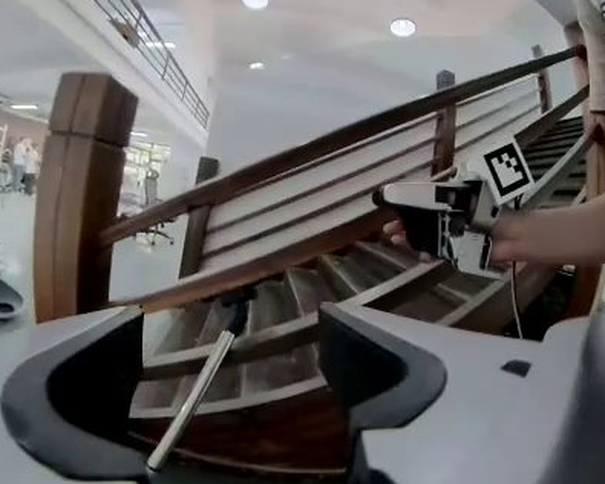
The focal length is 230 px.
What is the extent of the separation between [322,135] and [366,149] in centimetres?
160.1

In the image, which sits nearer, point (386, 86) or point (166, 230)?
point (386, 86)

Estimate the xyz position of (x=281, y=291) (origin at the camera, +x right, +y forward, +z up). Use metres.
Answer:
(-0.147, 1.710, -0.362)

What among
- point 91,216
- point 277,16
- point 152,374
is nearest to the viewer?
point 91,216

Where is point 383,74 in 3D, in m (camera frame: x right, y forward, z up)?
(0.813, 1.771, 1.429)

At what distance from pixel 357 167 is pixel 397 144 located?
423mm

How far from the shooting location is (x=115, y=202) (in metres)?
0.442

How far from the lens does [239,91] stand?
5.389 ft

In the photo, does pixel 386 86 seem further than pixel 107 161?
Yes

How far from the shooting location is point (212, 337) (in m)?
1.209

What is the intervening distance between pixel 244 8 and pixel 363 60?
3892 millimetres

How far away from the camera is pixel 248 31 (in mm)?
3832

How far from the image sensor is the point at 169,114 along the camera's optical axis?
3.856 meters

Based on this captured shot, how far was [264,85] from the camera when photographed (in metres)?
1.663

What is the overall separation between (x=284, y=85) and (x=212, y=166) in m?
0.943

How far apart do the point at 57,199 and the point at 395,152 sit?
2.157 meters

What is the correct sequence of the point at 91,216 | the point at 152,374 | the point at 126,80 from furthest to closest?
the point at 126,80 → the point at 152,374 → the point at 91,216

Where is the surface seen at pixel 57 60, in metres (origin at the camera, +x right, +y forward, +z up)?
(-3.326, 1.401, 2.474)

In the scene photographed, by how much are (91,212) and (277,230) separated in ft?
5.138

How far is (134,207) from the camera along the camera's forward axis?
12.039 feet

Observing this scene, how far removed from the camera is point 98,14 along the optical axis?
44.17 inches

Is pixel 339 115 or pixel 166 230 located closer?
pixel 339 115

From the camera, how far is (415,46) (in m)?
1.777
